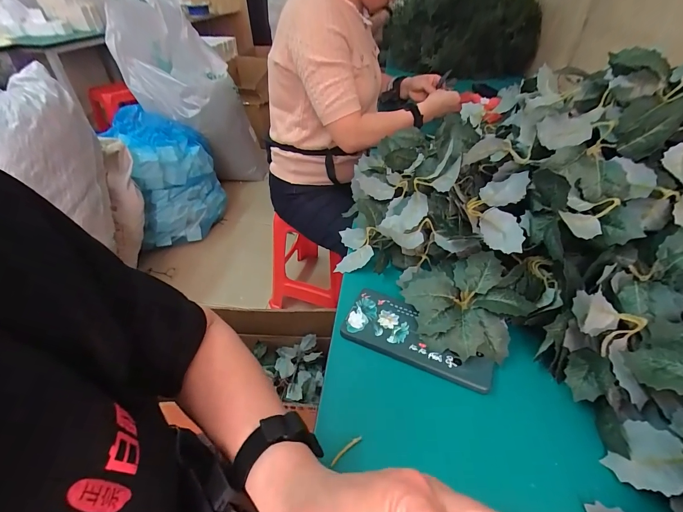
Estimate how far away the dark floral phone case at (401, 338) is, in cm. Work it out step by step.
Edges: (349, 309), (494, 368)
True size ≈ 17.6 cm
Apparent size = sqrt((494 - 349)^2 + (368 - 309)^2) = 157 px
Focal length ≈ 330 px
Depth = focal length * true size / apparent size = 330 * 17.6 / 157 = 37.0 cm
